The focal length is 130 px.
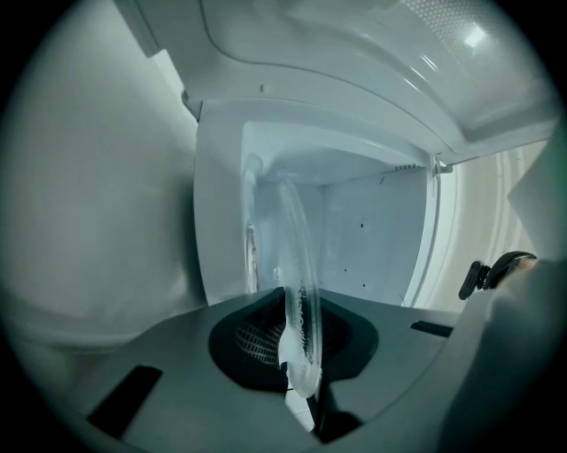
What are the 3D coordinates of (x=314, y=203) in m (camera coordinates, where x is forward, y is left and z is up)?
(0.320, -0.074, 0.054)

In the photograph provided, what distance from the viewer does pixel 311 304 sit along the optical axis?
81mm

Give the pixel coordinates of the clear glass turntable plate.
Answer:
(298, 274)

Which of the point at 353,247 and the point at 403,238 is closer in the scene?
the point at 403,238

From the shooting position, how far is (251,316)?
0.07 meters

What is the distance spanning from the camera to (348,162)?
0.452ft

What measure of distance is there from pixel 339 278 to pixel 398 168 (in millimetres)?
236

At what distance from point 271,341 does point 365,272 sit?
187mm

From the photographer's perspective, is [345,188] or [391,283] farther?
[345,188]

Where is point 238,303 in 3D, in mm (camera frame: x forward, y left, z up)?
(77, 30, -51)

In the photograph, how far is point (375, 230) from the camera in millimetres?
181

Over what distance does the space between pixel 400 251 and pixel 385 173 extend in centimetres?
10.4

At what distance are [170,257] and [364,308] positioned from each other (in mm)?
130

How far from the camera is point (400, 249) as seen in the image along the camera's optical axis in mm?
133

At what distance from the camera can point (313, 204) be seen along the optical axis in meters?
0.32

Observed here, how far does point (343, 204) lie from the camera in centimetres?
26.0

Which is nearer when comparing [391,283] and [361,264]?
[391,283]

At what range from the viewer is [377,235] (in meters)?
0.18
